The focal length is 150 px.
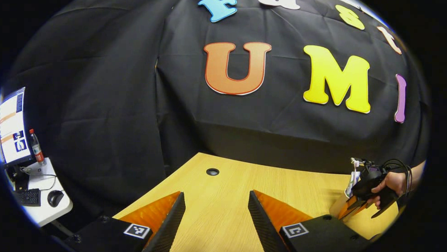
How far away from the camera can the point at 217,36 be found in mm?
590

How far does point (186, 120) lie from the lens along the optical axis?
708mm

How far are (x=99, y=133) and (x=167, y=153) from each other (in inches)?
16.86

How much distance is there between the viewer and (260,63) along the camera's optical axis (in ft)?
1.826

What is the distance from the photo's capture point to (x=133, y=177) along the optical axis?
655 mm

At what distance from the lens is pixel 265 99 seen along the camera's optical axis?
0.581m

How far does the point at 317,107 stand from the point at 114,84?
928 millimetres

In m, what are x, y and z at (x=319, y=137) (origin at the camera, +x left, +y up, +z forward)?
(-0.416, -0.051, 0.529)

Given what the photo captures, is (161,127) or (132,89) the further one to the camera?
(161,127)

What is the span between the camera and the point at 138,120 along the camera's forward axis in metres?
0.652

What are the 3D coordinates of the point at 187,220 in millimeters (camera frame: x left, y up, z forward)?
(101, -302, 315)

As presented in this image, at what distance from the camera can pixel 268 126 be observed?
598 millimetres

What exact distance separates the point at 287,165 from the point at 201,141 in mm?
460

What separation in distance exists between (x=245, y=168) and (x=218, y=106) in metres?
0.347

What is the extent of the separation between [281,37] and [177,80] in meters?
0.553

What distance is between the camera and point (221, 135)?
26.74 inches

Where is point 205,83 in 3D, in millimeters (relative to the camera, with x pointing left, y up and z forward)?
(81, 225, 644)

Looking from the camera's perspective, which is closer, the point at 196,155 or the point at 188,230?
the point at 188,230

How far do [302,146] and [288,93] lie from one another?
27.1cm

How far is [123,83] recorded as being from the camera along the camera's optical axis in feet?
1.817

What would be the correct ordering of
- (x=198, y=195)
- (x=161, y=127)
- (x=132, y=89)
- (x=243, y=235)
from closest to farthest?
1. (x=243, y=235)
2. (x=198, y=195)
3. (x=132, y=89)
4. (x=161, y=127)

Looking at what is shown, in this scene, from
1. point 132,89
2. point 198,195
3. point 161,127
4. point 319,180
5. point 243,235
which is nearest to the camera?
point 243,235

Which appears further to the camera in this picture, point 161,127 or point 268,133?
point 161,127
